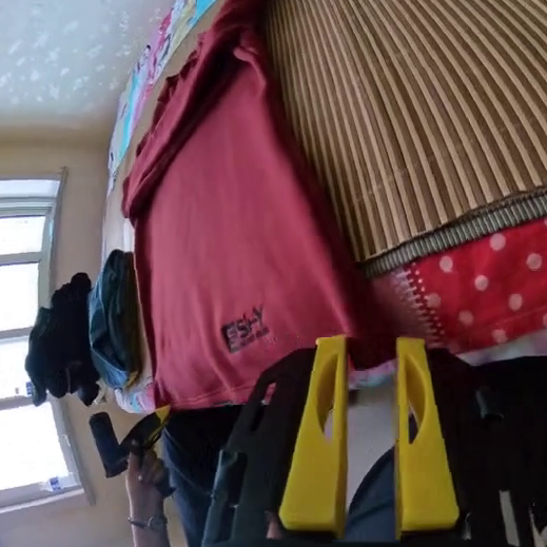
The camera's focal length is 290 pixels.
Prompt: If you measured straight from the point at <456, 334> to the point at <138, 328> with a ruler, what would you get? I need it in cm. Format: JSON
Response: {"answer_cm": 64.2}

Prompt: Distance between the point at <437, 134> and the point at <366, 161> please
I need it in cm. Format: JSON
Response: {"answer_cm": 4.5}

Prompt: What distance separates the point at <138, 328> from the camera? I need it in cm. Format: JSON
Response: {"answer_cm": 63.1}

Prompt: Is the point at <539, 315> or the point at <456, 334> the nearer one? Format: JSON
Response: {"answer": "point at <539, 315>"}

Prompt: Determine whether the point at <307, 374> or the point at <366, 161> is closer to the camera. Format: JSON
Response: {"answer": "point at <307, 374>"}

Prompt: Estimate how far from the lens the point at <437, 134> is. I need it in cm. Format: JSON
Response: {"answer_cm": 13.3}

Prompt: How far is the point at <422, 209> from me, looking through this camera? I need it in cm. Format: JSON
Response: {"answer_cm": 13.4}

